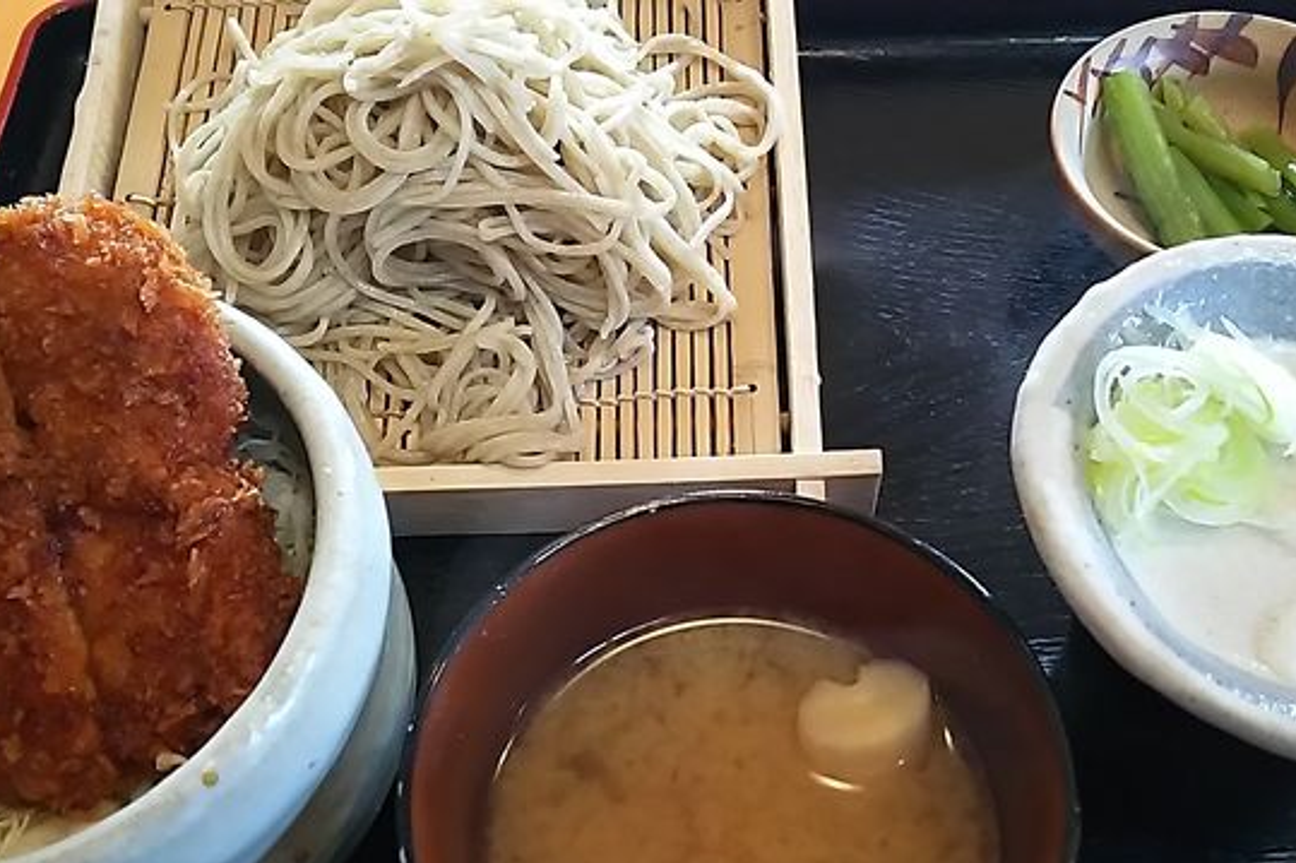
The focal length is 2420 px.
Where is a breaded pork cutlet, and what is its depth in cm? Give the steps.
Position in the image: (104, 347)
Opposite edges: (20, 203), (179, 469)
Span in pixels = √((179 − 20)² + (469 − 203)²) = 310 px
Real span ≈ 5.6 cm
Depth = focal length × real span ÷ span in pixels = 2420 × 5.6 ÷ 310 = 43.7 cm
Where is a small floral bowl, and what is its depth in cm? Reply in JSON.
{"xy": [1251, 94], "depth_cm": 59.3}
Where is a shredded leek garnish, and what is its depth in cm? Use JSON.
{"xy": [1196, 429], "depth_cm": 48.7}
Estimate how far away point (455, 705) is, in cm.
44.0
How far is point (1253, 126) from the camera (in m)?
0.59
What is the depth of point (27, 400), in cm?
43.7
